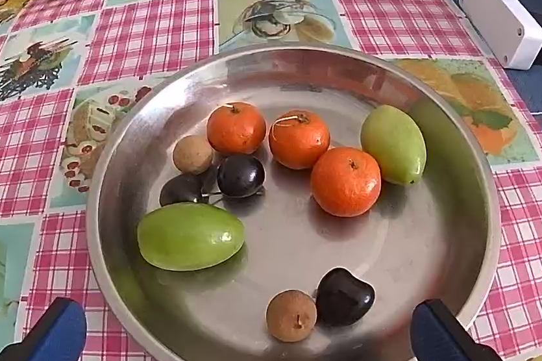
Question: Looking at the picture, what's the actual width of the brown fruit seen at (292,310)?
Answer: 1.0 inches

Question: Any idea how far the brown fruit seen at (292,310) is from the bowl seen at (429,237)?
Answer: 3.8 inches

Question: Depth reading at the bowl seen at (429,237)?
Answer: 8.5 inches

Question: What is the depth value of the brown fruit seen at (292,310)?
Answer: 7.2 inches

